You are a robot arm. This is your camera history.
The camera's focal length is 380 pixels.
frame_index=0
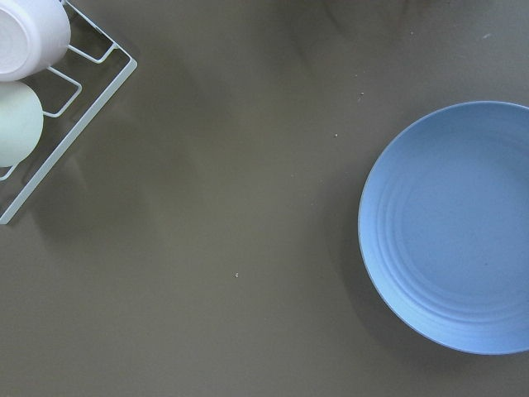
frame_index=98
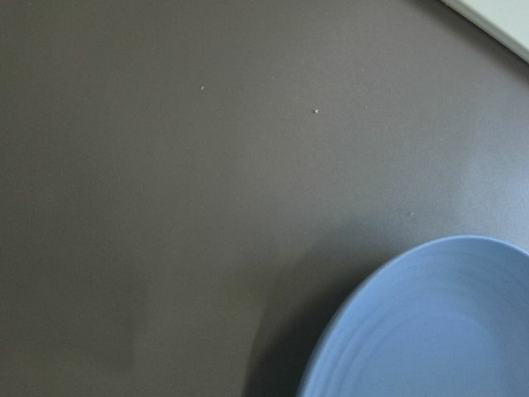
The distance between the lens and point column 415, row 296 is 22 cm.
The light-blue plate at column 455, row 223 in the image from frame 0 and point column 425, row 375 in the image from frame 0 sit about 15 cm from each other.
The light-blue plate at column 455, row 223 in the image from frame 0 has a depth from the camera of 37 cm.
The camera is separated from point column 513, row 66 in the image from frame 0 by 37 cm.
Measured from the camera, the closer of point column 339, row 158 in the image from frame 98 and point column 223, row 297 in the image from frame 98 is point column 223, row 297 in the image from frame 98.
